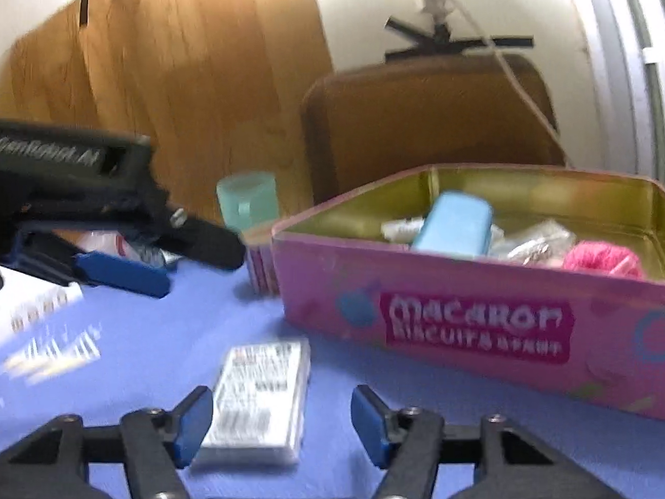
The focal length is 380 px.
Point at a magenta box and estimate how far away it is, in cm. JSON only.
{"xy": [596, 338], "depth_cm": 13.6}
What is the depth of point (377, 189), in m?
0.366
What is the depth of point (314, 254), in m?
0.247
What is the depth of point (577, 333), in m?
0.143
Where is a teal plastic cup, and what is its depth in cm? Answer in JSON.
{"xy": [248, 199], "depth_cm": 46.0}
